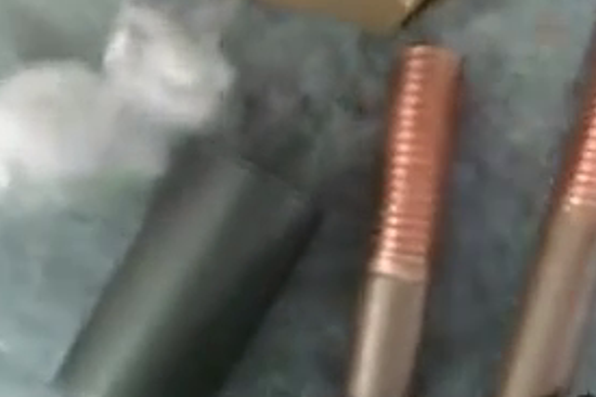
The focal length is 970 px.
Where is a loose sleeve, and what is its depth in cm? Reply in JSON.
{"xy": [174, 291], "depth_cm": 11.3}
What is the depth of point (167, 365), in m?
0.113
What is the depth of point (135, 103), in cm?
12.0
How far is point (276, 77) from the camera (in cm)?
12.7
